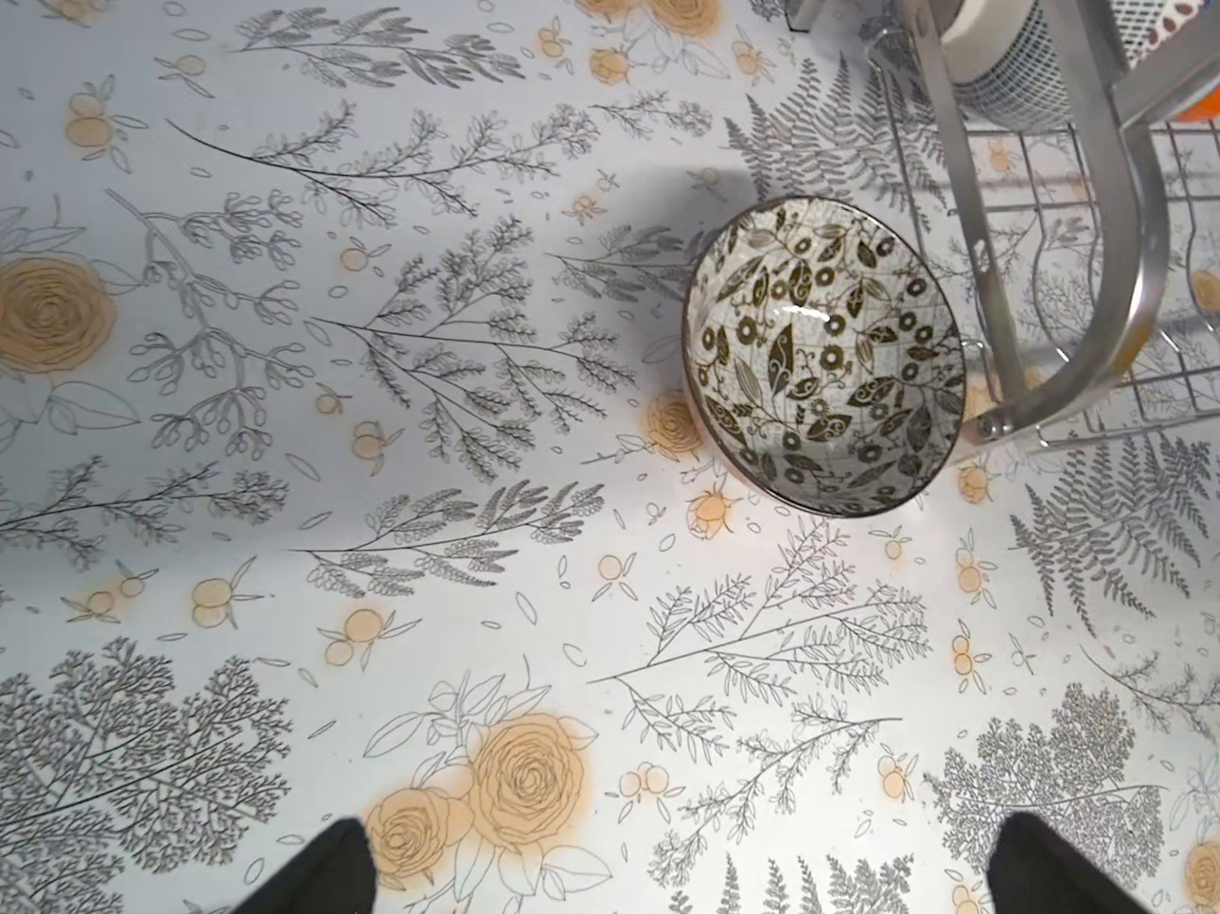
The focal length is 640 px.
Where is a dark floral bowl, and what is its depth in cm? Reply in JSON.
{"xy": [821, 323], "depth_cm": 28.7}
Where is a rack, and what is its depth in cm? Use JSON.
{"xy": [1123, 330], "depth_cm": 18.6}
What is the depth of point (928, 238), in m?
0.337
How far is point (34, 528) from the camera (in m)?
0.202
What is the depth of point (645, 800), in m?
0.243
